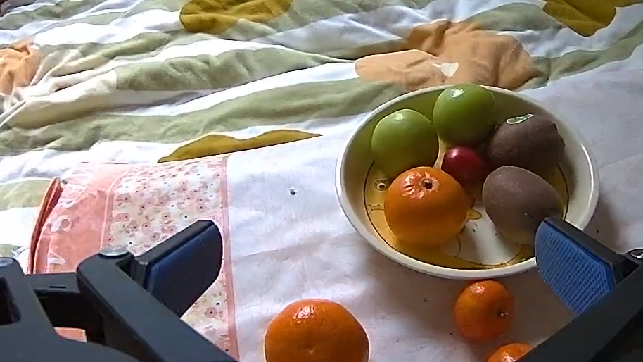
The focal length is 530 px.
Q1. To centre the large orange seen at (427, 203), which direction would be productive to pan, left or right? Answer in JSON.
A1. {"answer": "right"}

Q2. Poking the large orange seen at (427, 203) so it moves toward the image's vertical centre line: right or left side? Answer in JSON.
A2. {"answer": "right"}

